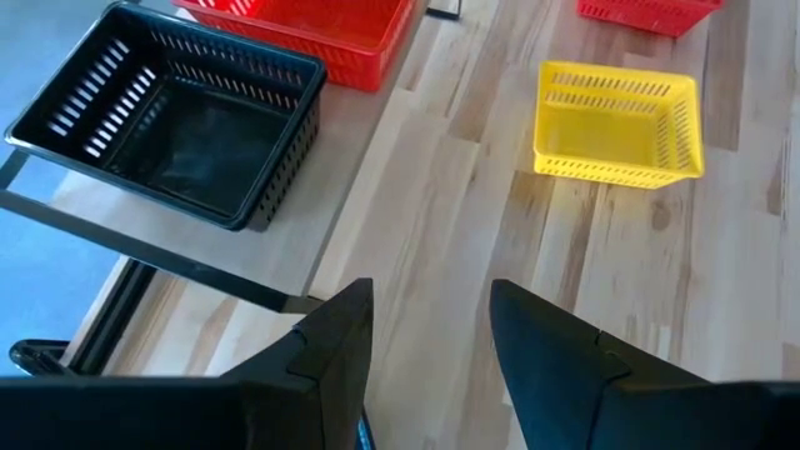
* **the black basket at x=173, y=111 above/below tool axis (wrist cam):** up by 0.035 meters
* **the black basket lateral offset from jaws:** left by 0.180 meters
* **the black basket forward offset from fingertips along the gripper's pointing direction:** 0.211 meters
